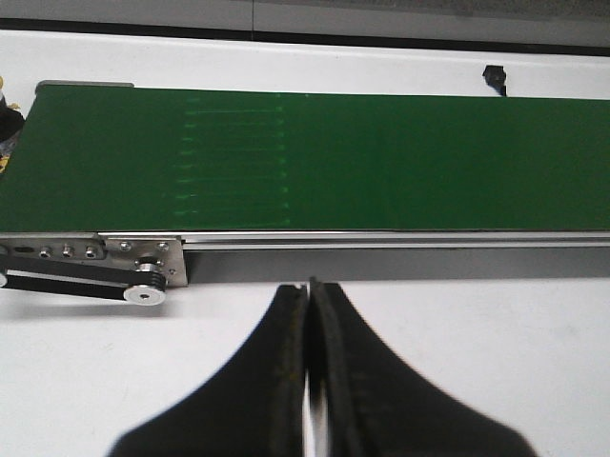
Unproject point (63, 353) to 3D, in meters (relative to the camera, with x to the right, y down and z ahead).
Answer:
(-0.168, 0.102, 0.327)

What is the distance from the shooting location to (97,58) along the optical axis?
523mm

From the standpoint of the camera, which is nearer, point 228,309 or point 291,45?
point 228,309

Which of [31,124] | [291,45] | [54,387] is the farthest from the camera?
[291,45]

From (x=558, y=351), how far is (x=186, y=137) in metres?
0.331

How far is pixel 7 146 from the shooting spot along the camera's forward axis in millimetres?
414

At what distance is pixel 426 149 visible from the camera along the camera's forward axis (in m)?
0.382

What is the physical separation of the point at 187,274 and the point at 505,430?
332 millimetres

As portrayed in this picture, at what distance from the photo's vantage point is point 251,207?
332mm

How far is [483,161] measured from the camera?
0.379 m

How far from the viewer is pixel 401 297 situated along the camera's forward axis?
1.238 ft

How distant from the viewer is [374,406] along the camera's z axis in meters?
0.065

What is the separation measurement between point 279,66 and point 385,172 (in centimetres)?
24.6

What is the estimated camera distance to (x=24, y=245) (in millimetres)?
304

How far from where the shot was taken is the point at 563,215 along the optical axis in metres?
0.350

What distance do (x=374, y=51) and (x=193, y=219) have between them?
1.195 ft

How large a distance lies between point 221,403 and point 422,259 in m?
0.355

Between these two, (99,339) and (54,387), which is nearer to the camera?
(54,387)

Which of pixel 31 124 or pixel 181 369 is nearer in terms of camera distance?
pixel 181 369

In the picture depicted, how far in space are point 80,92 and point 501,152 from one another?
350 mm

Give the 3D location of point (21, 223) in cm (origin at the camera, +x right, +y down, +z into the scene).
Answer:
(-18.6, 1.0, 30.8)

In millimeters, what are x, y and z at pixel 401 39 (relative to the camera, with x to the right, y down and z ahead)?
(120, -210, 588)

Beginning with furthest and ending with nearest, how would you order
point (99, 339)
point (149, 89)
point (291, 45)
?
1. point (291, 45)
2. point (149, 89)
3. point (99, 339)
